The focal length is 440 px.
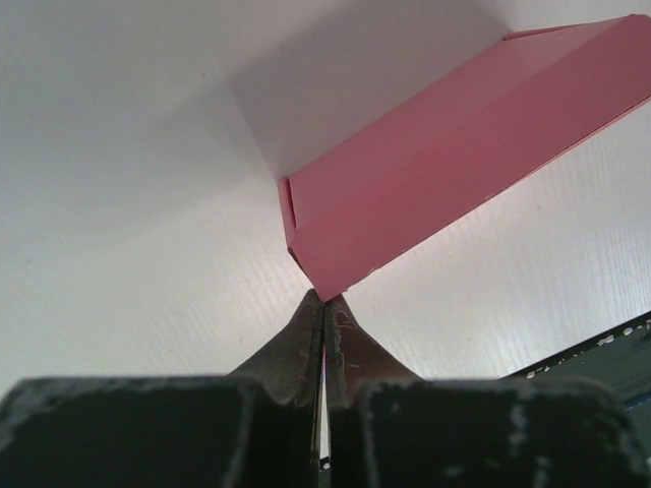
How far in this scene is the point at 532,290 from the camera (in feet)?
0.83

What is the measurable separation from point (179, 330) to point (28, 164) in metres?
0.11

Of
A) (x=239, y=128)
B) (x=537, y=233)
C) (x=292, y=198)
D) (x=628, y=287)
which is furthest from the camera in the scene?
(x=628, y=287)

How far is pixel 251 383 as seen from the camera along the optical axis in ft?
0.11

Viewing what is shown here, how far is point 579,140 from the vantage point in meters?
0.12

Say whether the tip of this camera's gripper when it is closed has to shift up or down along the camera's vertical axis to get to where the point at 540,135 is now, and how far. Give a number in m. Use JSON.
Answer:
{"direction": "up", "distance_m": 0.049}

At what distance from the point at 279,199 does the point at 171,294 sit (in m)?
0.08

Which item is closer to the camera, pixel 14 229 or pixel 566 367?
pixel 14 229

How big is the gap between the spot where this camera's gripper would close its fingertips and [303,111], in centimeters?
9.4

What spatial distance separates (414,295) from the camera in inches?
9.59

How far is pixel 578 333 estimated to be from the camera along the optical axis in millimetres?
268

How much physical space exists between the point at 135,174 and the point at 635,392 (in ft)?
1.10

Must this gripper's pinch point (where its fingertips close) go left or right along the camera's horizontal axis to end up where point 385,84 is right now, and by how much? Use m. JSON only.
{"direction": "right", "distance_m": 0.028}

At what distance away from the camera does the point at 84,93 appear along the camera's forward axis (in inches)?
7.32

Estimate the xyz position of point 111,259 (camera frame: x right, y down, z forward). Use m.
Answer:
(-0.105, 0.008, 0.214)

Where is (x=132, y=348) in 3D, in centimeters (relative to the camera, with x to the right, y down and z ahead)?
(-10.3, 5.6, 23.4)

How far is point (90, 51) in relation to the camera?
0.18m

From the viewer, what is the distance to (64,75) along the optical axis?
0.18 m

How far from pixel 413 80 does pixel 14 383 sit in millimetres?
258

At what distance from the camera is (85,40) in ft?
0.59

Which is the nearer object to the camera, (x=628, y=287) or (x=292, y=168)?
(x=292, y=168)

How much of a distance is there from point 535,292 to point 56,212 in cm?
25.6

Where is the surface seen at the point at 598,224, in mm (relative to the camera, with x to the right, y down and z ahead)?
(153, -11, 241)

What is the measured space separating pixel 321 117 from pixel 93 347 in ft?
0.55

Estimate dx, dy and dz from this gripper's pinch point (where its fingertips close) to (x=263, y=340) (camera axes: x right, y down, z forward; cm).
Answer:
(-3.4, 3.5, 9.3)

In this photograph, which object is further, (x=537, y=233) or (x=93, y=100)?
(x=537, y=233)

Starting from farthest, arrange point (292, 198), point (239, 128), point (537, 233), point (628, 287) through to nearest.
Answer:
point (628, 287), point (537, 233), point (239, 128), point (292, 198)
